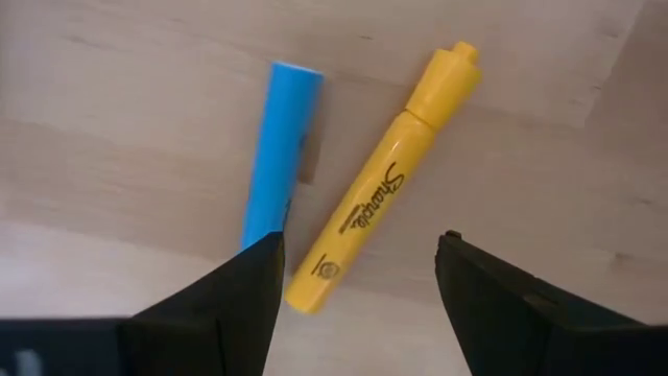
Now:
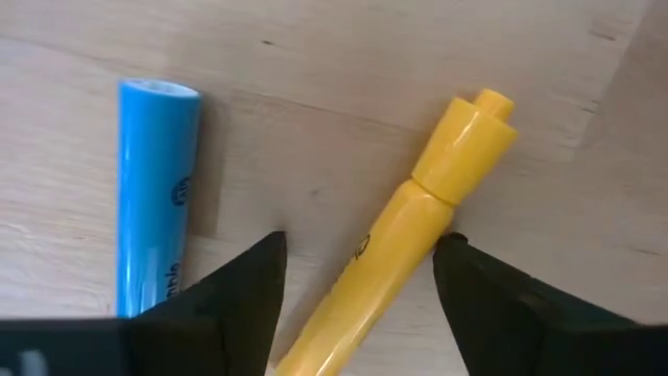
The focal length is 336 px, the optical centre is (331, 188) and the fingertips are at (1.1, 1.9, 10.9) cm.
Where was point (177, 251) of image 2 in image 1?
[292, 190]
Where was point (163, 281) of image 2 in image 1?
[282, 212]
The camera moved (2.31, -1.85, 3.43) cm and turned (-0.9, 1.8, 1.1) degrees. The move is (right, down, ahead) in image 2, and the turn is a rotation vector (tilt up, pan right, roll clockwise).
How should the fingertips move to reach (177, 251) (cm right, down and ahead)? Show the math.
In image 1: (292, 190)
Lens distortion: small
Corrected for the turn = (292, 190) rotated by (0.9, -1.8, -1.1) degrees = (281, 186)
Shift in x = 281 - 177 = 104 px
Pixels from centre = 281 - 331 = -50 px
Depth = (focal length * move right - pixels from centre * move ahead) / shift = (336 * 2.31 - (-50) * 3.43) / 104 = (776.16 - (-171.5)) / 104 = 947.66 / 104 = 9.1 cm
Right of the camera = (x - centre x) * depth / focal length = (177 - 331) * 9.1 / 336 = -4.2 cm
Down from the camera = (y - centre y) * depth / focal length = (251 - 188) * 9.1 / 336 = 1.7 cm
Offset = (right, down, depth) - fingertips = (-4.2, 1.7, 9.1) - (1.1, 1.9, 10.9) = (-5.3, -0.2, -1.8) cm
Would the fingertips close on that exact spot? no
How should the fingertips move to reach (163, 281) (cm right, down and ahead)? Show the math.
In image 1: (282, 212)
Lens distortion: small
Corrected for the turn = (282, 212) rotated by (0.9, -1.8, -1.1) degrees = (272, 208)
Shift in x = 272 - 163 = 109 px
Pixels from centre = 272 - 331 = -59 px
Depth = (focal length * move right - pixels from centre * move ahead) / shift = (336 * 2.31 - (-59) * 3.43) / 109 = (776.16 - (-202.37)) / 109 = 978.53 / 109 = 9.0 cm
Right of the camera = (x - centre x) * depth / focal length = (163 - 331) * 9.0 / 336 = -4.5 cm
Down from the camera = (y - centre y) * depth / focal length = (281 - 188) * 9.0 / 336 = 2.5 cm
Offset = (right, down, depth) - fingertips = (-4.5, 2.5, 9.0) - (1.1, 1.9, 10.9) = (-5.6, 0.6, -1.9) cm
Would the fingertips close on that exact spot? no
